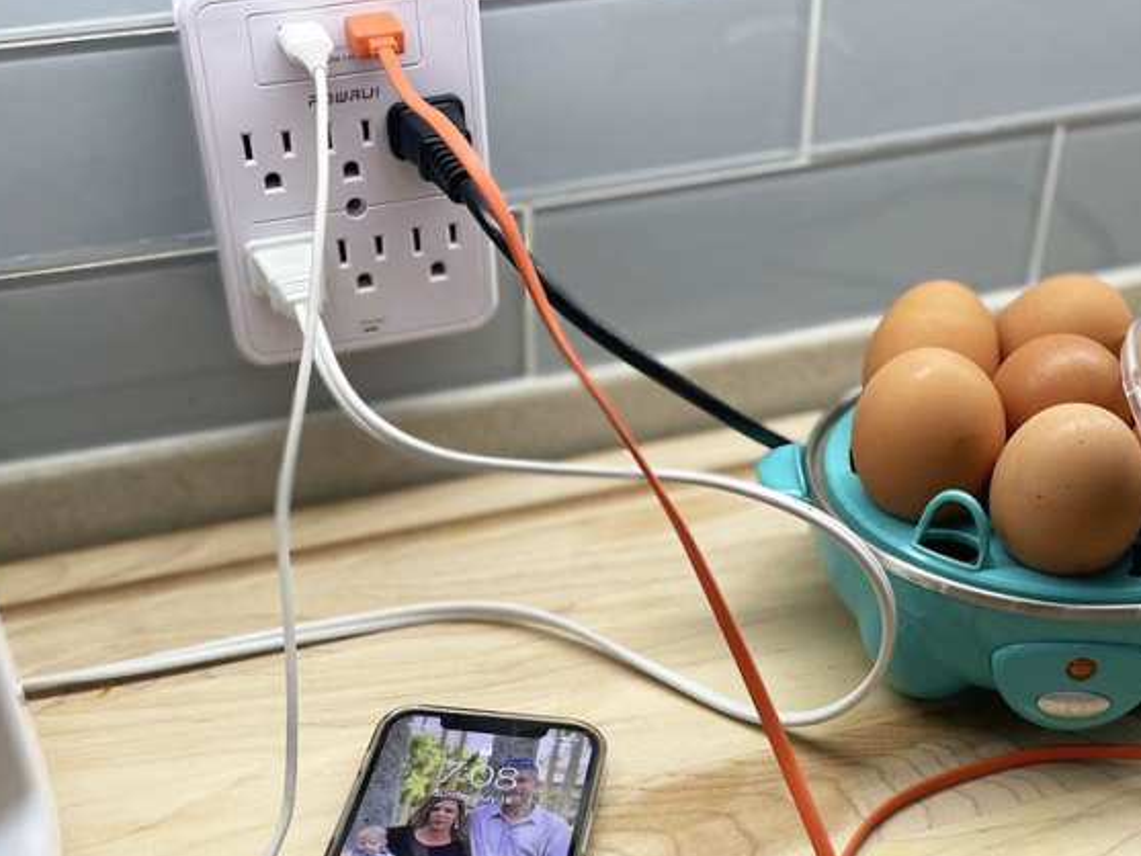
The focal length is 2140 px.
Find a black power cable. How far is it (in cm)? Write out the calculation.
Position in the image: (619, 347)
Opposite edges: (388, 113), (787, 443)
Size in the image = √((787 − 388)² + (443 − 113)²) = 518 px
Actual size ≈ 17.0 cm
Depth = focal length × actual size / size in the image = 2140 × 17.0 / 518 = 70.2 cm
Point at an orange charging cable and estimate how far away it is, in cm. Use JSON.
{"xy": [806, 809], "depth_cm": 60.9}
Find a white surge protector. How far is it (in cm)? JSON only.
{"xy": [367, 191], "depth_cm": 71.7}
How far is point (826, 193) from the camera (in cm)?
80.6
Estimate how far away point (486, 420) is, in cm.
79.7
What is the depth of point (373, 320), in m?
0.742
